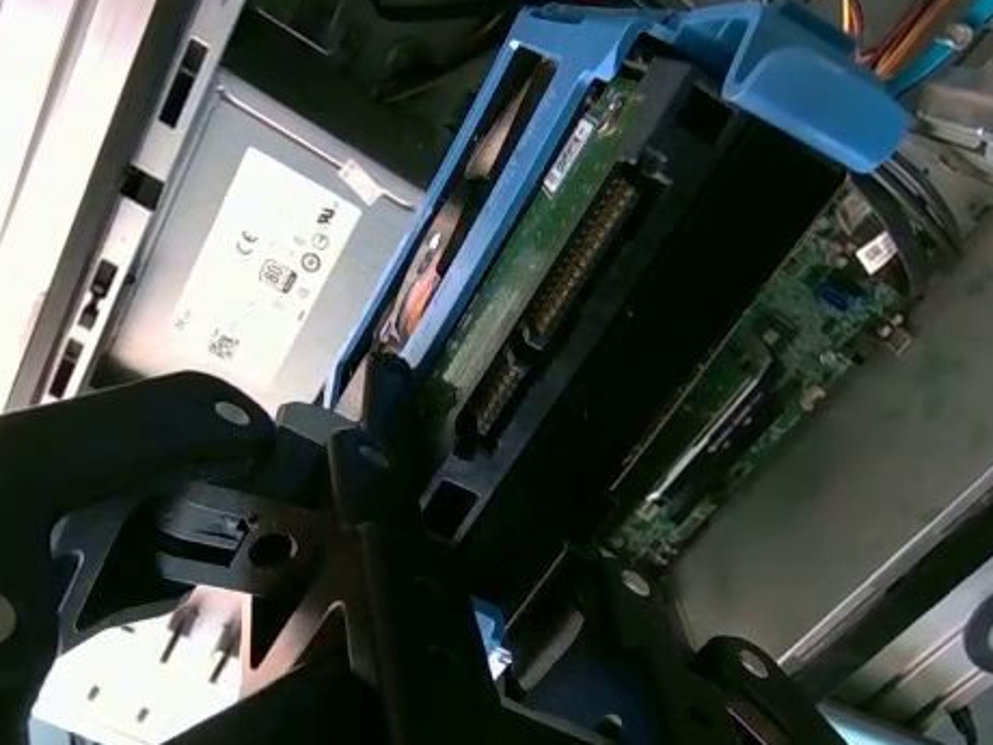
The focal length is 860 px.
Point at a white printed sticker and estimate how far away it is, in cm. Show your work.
Pixel: (275, 242)
Edges: (202, 244), (314, 300)
Apparent size = sqrt((314 - 202)^2 + (300 - 244)^2) = 125 px
Real size: about 4.3 cm
Distance = focal length * real size / apparent size = 860 * 4.3 / 125 = 29.6 cm
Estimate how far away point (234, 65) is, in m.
0.267
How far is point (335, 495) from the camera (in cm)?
10.8
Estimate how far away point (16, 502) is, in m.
0.083
